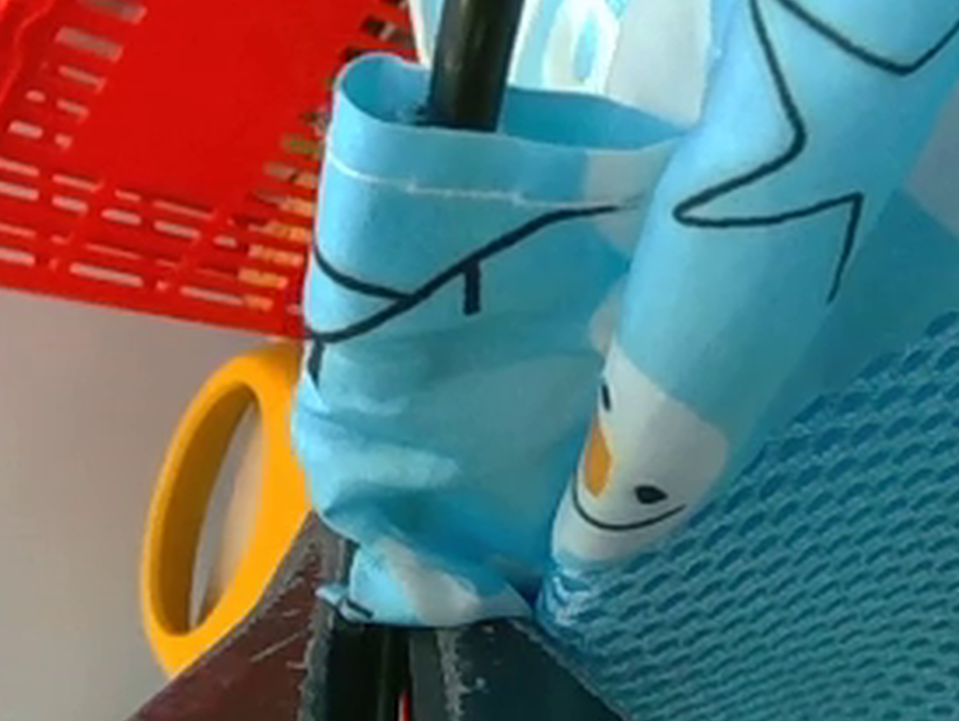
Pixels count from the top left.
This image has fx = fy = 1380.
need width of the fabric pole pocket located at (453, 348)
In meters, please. About 0.023 meters across.
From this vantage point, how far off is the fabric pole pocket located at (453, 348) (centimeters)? Around 10.1 centimeters.
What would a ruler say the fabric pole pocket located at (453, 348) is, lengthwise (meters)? About 0.041 meters.
